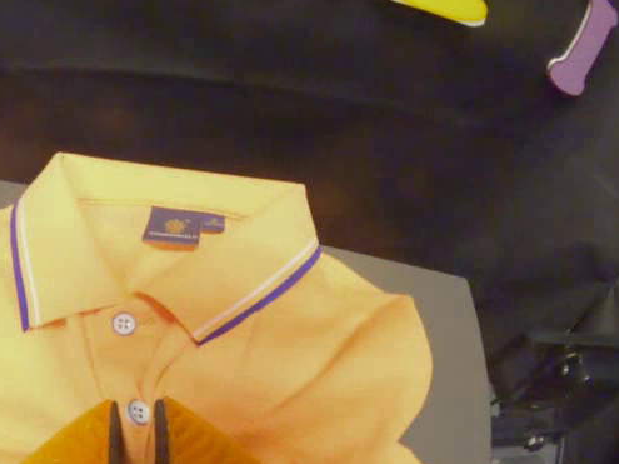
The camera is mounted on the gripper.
The depth at point x=108, y=88 is 499 mm.
The depth at point x=310, y=95 is 544 mm.
The depth at point x=423, y=88 is 543 mm.
The depth at point x=439, y=88 is 543 mm.
The depth at point x=379, y=213 is 695 mm.
The depth at point x=370, y=105 is 561 mm.
By my estimate, point x=14, y=33 is 393 mm from the camera.
In the real scene, point x=108, y=88 and point x=379, y=213 are separated by 489 mm, point to point.
